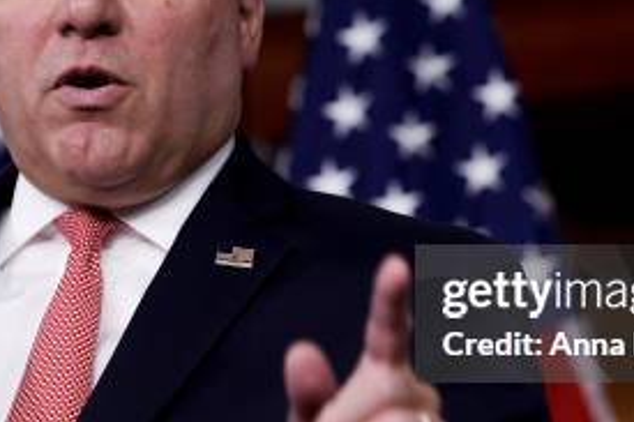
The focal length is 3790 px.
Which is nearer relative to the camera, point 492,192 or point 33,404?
point 33,404

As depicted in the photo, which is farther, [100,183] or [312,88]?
[312,88]

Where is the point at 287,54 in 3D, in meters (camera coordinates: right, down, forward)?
(-0.08, -0.41, 9.82)

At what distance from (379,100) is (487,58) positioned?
19 cm

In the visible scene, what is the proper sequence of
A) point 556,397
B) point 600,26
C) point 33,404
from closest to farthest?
point 33,404, point 556,397, point 600,26

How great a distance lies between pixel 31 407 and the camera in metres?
3.12

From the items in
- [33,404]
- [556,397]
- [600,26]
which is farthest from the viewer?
[600,26]

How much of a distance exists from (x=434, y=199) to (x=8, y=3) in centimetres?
283

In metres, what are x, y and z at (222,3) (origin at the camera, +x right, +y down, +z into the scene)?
(-0.09, -0.20, 3.59)

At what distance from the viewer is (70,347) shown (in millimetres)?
3182

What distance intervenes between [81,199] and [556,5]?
19.8 ft

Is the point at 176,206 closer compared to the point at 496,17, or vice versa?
the point at 176,206

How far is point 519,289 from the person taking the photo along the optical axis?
3673mm

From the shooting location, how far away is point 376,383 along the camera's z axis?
7.99 feet

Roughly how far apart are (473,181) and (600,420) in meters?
0.50

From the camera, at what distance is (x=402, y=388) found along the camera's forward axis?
8.01 ft

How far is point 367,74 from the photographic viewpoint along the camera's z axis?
6.38 meters

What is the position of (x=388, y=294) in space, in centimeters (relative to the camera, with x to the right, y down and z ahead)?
(5, 5, 243)

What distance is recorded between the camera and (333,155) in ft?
20.8

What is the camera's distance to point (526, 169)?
616 centimetres

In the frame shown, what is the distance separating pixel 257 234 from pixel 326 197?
0.22m

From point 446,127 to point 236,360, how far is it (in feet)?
10.5

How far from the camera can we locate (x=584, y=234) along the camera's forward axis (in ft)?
33.9
